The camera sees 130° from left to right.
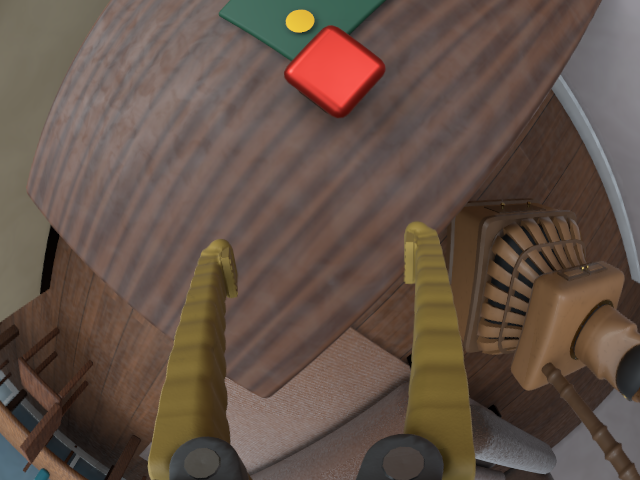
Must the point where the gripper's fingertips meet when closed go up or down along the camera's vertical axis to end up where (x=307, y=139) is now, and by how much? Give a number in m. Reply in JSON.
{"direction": "up", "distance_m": 0.138}

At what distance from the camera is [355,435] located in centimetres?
124.1

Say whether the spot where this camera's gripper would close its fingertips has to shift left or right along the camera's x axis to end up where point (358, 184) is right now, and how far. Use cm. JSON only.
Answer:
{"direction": "right", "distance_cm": 5.1}

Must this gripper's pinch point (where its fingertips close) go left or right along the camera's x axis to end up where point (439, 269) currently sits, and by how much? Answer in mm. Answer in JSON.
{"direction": "right", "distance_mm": 67}

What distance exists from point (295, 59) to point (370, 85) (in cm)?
7.7

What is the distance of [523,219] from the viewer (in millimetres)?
811

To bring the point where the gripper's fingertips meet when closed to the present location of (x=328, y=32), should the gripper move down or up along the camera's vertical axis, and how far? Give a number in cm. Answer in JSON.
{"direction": "up", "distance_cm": 21.2}

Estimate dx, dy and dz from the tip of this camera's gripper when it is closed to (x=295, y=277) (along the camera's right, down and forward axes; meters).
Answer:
(-0.034, 0.043, 0.164)

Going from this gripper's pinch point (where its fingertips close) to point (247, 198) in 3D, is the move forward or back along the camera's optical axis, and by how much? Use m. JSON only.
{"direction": "forward", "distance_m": 0.131}

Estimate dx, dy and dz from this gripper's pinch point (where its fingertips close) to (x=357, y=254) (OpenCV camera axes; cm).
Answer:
(5.3, 0.9, 15.2)

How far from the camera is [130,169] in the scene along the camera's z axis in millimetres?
351

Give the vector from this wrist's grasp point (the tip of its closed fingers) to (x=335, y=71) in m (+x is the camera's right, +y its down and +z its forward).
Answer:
(0.016, -0.170, 0.000)

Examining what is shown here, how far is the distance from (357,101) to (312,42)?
0.075 meters

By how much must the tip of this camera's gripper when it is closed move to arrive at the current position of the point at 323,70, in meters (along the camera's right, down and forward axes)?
(0.004, -0.171, 0.000)

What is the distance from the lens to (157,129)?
1.098 feet

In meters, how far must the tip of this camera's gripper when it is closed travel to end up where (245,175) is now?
0.183

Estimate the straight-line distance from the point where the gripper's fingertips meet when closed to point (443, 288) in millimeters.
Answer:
125

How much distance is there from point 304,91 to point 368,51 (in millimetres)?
76

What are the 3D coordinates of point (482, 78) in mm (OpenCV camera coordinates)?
(231, -229, 307)

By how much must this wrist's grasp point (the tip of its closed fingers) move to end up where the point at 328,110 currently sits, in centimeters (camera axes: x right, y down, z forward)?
(0.9, -13.5, 1.8)
